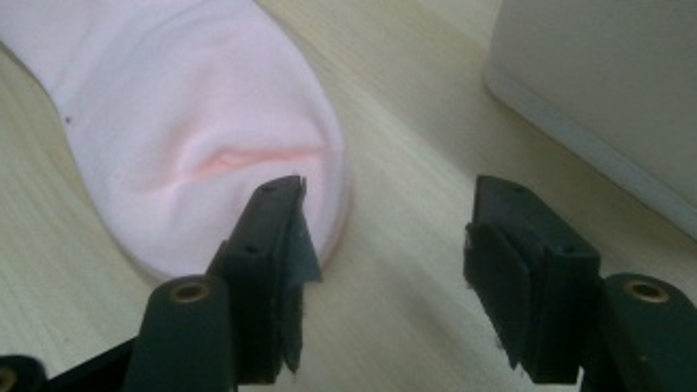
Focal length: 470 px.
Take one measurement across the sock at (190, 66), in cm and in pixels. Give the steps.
Actual size ≈ 8.3 cm
Endpoints: (66, 138), (270, 20)
Apparent size = √((270 - 66)² + (138 - 20)²) = 236 px
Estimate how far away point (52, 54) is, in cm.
18.0
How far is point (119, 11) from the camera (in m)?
0.179
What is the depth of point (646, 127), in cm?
12.3
